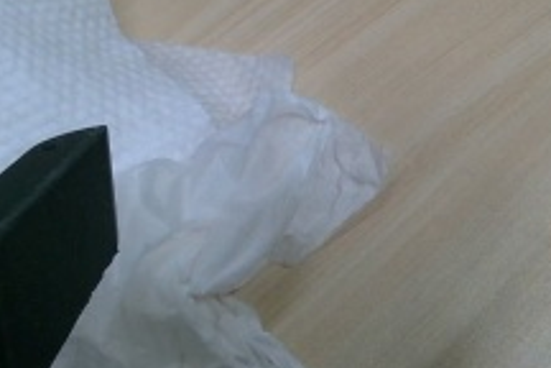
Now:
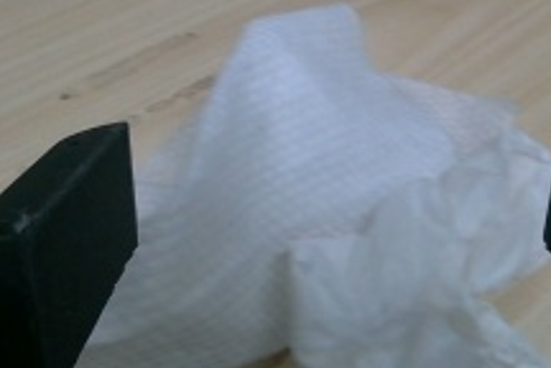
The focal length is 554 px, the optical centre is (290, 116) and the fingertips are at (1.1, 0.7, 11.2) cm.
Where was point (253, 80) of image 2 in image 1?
out of view
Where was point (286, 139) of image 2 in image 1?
out of view
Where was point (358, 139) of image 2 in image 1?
[74, 121]
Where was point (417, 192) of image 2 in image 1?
[139, 178]
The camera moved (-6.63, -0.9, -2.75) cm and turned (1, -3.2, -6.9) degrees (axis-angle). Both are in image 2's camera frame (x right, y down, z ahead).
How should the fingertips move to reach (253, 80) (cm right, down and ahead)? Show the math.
In image 1: out of view, so can't triangulate
Depth ≈ 15.9 cm
Right of the camera = (x − centre x) × depth / focal length = (253 − 290) × 15.9 / 554 = -1.1 cm
Down from the camera = (y − centre y) × depth / focal length = (80 − 116) × 15.9 / 554 = -1.0 cm
Offset = (right, down, depth) − fingertips = (-1.1, -1.0, 15.9) − (1.1, 0.7, 11.2) = (-2.2, -1.7, 4.7) cm
Between the fingers? no
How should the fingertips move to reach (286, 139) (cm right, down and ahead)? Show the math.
In image 1: out of view, so can't triangulate
Depth ≈ 16.0 cm
Right of the camera = (x − centre x) × depth / focal length = (286 − 290) × 16.0 / 554 = -0.1 cm
Down from the camera = (y − centre y) × depth / focal length = (139 − 116) × 16.0 / 554 = 0.7 cm
Offset = (right, down, depth) − fingertips = (-0.1, 0.7, 16.0) − (1.1, 0.7, 11.2) = (-1.2, 0.0, 4.8) cm
Between the fingers? no
